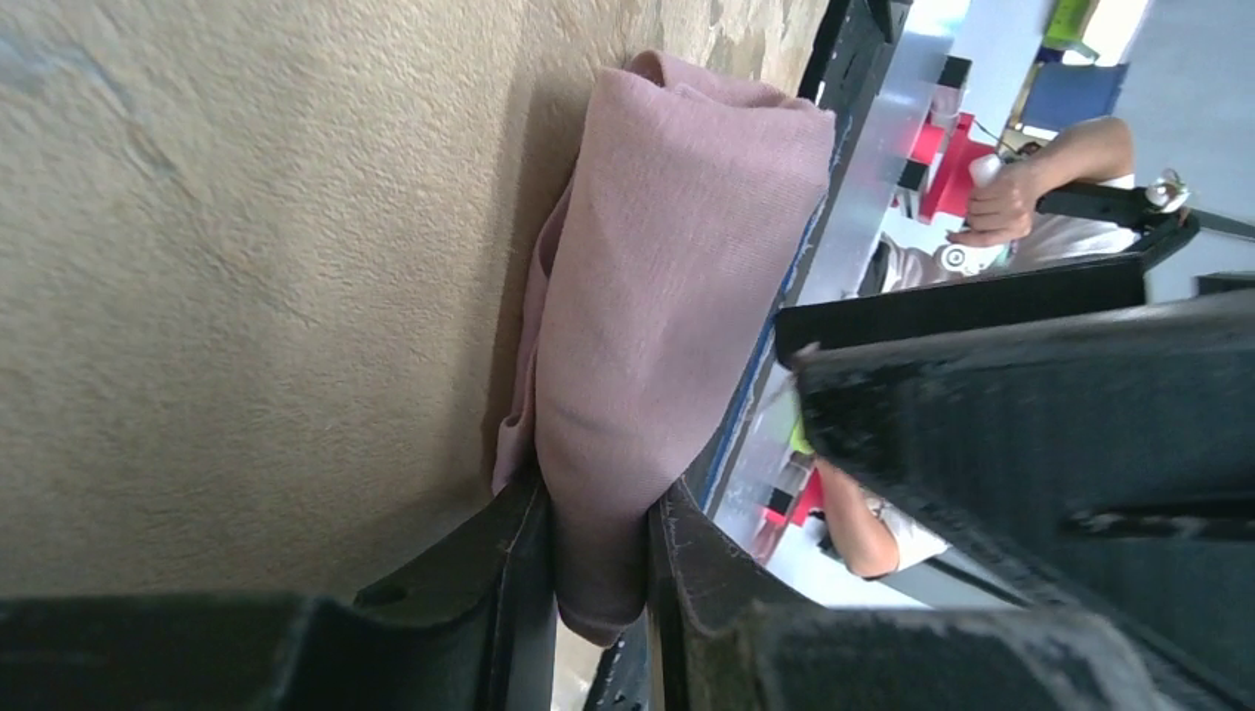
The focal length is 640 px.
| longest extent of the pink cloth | 9.1 cm |
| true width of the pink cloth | 4.1 cm |
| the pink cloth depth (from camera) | 9.5 cm |
